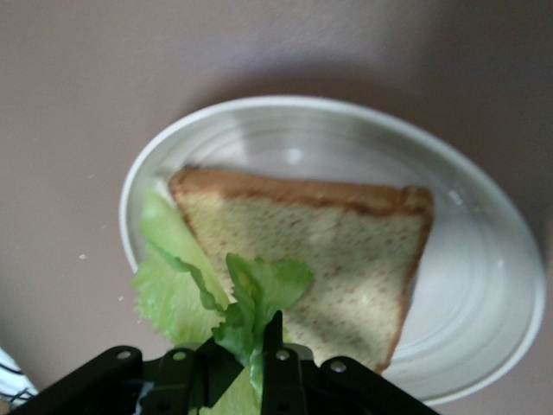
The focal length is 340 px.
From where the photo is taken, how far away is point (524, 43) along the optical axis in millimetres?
107

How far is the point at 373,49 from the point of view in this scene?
0.397ft

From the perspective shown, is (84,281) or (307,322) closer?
(307,322)

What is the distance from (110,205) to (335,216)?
15.8 cm

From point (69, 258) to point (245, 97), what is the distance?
0.767 ft

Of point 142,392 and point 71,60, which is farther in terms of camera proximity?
point 71,60

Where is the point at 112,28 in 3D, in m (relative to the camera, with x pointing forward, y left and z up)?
(0.148, 0.074, 0.081)

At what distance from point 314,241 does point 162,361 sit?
80 mm

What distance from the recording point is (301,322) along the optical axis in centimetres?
18.0

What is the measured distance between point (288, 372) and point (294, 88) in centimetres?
10.7

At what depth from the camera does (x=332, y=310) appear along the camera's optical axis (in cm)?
17.6

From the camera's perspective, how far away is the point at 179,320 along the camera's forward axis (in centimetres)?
14.4

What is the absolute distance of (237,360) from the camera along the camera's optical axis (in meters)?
0.13

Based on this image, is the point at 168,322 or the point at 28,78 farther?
the point at 28,78

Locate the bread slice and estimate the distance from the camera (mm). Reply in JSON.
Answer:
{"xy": [320, 259], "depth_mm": 160}

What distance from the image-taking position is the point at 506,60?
0.362 ft

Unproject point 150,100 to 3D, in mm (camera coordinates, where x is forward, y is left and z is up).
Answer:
(164, 63, 53)

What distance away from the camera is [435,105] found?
4.92 inches
